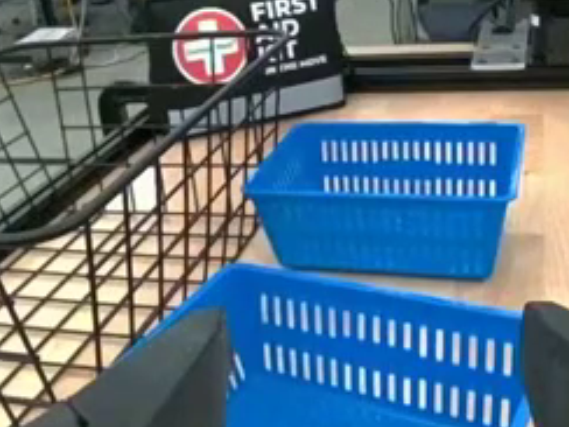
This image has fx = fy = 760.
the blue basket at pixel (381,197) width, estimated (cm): 13.9
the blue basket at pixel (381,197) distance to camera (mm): 398
